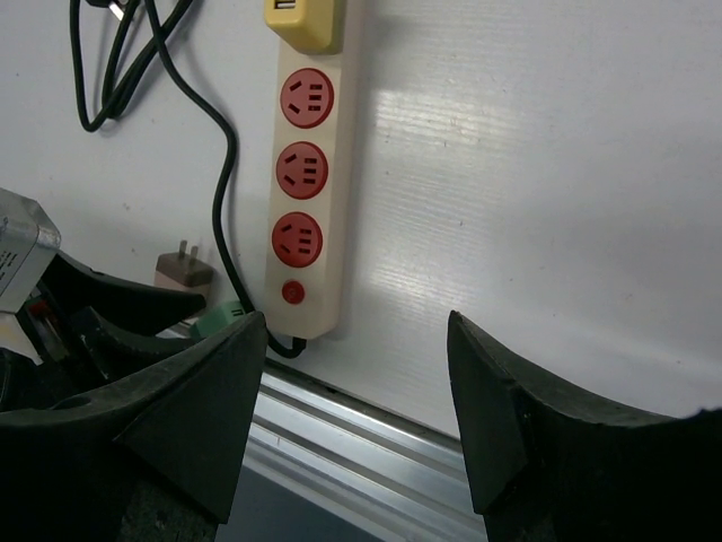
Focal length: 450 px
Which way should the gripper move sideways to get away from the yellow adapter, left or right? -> Right.
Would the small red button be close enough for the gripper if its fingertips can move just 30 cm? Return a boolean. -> True
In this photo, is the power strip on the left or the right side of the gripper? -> Left.
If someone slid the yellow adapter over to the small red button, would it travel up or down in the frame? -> Down.
